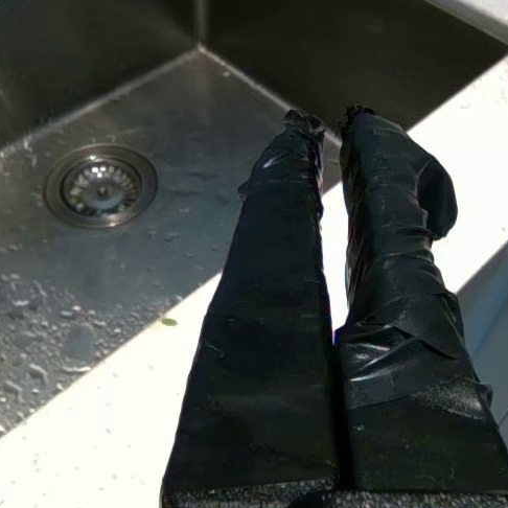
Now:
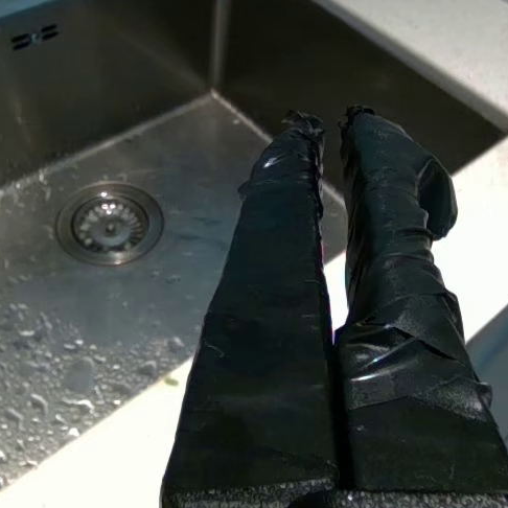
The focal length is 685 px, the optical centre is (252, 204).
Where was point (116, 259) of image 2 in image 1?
[110, 222]
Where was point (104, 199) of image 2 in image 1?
[93, 162]
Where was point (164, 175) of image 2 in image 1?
[155, 133]
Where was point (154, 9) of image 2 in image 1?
out of view
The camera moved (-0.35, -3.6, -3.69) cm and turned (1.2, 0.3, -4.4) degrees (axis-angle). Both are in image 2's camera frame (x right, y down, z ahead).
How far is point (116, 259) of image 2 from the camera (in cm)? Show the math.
Same point in image 1: (110, 222)
Lens distortion: small
Without the rotation = (110, 222) rotated by (-1.2, -0.3, 4.4) degrees = (105, 225)
Shift in y = 225 − 259 = -34 px
Pixels from centre = 225 − 204 = 21 px
Depth = (focal length × move down − pixels from centre × move ahead) / shift = (685 × (-3.6) − 21 × (-3.69)) / (-34) = (-2466 − (-77.49)) / (-34) = -2388.51 / (-34) = 70.3 cm
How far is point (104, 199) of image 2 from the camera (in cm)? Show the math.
Same point in image 1: (93, 162)
Lens distortion: small
Without the rotation = (93, 162) rotated by (-1.2, -0.3, 4.4) degrees = (93, 164)
Shift in y = 164 − 199 = -35 px
Pixels from centre = 164 − 204 = -40 px
Depth = (focal length × move down − pixels from centre × move ahead) / shift = (685 × (-3.6) − (-40) × (-3.69)) / (-35) = (-2466 − 147.6) / (-35) = -2613.6 / (-35) = 74.7 cm
